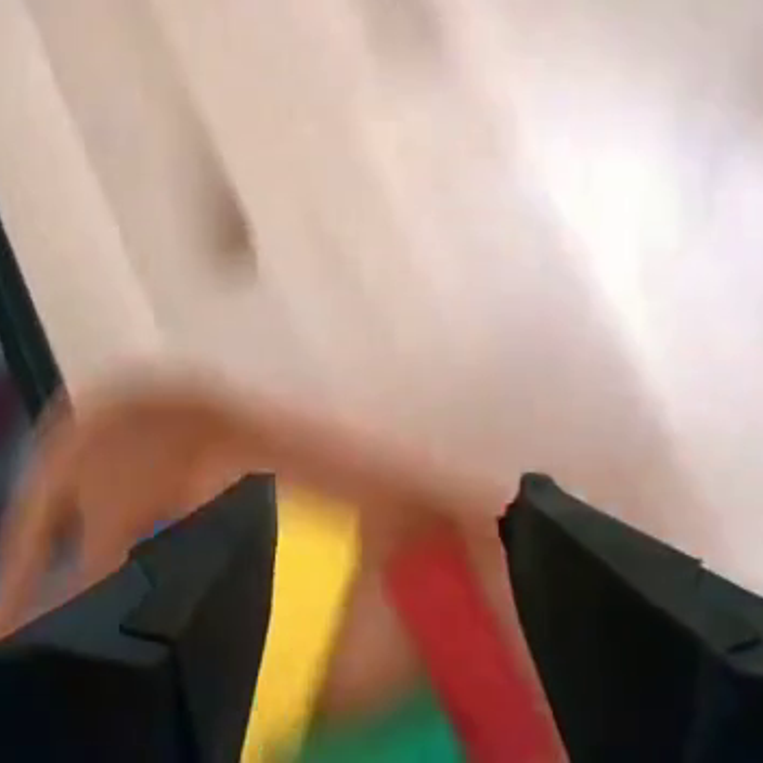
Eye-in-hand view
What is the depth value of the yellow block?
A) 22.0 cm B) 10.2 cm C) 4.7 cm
A
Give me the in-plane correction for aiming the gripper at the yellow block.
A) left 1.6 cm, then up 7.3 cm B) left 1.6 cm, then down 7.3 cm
B
